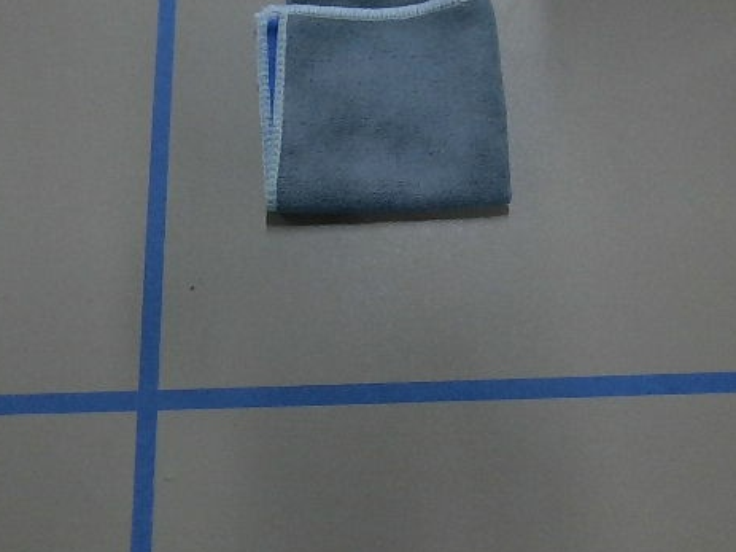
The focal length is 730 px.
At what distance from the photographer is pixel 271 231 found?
38.0 cm

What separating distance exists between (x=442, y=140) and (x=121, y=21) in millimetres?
196

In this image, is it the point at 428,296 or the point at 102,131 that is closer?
the point at 428,296

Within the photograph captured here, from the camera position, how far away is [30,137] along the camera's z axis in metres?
0.396

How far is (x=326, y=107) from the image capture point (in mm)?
385

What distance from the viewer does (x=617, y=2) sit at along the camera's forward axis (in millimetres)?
414

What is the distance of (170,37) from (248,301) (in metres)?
0.161

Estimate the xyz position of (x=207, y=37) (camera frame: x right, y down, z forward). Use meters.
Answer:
(-0.090, -0.133, 0.412)

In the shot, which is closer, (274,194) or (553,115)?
(274,194)

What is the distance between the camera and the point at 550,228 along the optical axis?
37.9 cm

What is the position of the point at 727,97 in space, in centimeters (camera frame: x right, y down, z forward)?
(18.8, -9.3, 39.7)

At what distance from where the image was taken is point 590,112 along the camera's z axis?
39.6 cm

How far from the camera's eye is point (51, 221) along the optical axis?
0.383 m

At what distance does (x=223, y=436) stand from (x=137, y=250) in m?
0.107

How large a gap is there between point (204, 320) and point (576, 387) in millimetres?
185

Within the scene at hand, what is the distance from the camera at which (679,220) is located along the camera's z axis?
0.379 meters

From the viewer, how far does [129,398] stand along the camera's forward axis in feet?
1.170

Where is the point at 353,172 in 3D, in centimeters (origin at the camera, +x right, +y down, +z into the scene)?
(-0.7, -5.2, 37.5)

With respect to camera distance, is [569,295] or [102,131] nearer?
[569,295]

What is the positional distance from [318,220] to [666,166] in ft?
0.594

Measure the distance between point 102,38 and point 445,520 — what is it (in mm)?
318
